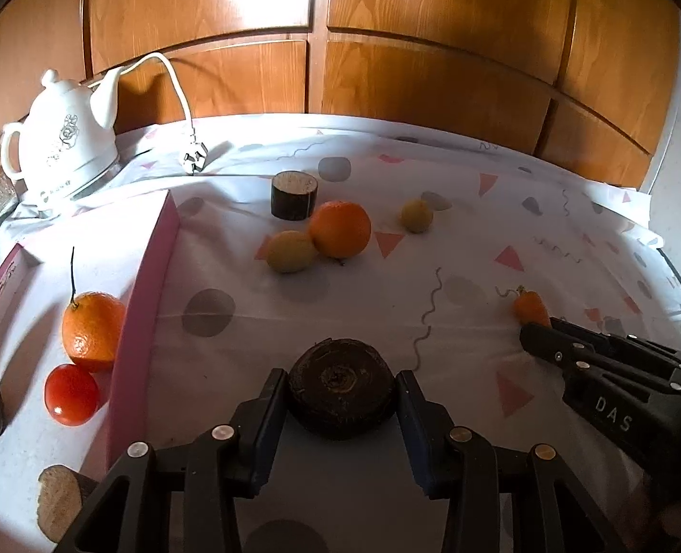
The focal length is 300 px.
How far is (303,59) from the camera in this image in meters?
0.319

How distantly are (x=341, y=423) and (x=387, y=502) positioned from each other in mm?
39

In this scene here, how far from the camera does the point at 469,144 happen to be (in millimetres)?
378

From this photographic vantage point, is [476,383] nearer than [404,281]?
Yes

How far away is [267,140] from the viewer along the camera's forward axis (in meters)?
0.347

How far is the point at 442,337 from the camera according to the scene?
15.1cm

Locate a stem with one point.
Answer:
(73, 281)

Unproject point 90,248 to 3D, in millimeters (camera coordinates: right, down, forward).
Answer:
(-206, -28, 177)

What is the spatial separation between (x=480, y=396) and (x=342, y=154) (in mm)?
283

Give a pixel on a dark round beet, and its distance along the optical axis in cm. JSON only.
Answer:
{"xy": [341, 387], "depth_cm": 10.4}

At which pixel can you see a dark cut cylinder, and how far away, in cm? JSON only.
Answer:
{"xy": [295, 195], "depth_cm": 20.2}

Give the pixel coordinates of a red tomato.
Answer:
(70, 401)

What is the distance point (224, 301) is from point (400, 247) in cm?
12.5

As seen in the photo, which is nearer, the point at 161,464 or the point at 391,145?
the point at 161,464

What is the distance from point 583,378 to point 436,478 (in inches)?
3.07

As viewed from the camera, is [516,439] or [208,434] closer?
[208,434]

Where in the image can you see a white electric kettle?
(63, 147)

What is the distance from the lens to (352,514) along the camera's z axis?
0.082 m

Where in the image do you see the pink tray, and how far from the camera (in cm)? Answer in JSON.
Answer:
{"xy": [139, 319], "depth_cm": 11.4}

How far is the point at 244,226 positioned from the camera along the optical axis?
204mm

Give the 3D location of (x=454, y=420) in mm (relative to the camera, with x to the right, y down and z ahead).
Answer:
(52, 65, 116)

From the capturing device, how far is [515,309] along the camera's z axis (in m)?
0.168

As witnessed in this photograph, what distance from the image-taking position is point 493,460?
6.1 centimetres
